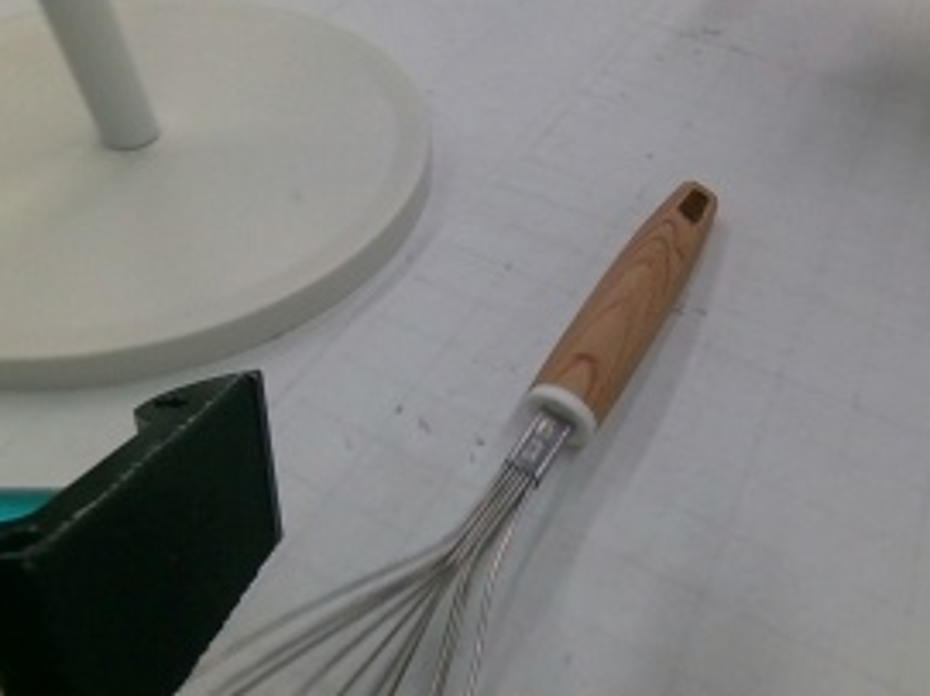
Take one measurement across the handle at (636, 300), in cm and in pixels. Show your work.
Actual size ≈ 2.2 cm
Edge pixels: (604, 279), (664, 319)
Apparent size = √((664 − 604)² + (319 − 279)²) = 72 px
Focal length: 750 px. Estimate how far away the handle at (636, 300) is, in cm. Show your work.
Depth = focal length × actual size ÷ apparent size = 750 × 2.2 ÷ 72 = 22.9 cm
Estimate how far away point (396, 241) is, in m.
0.248
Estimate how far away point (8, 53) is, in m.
0.285
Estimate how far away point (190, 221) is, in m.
0.234
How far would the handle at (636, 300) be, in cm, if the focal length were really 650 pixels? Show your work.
Depth = focal length × actual size ÷ apparent size = 650 × 2.2 ÷ 72 = 19.9 cm
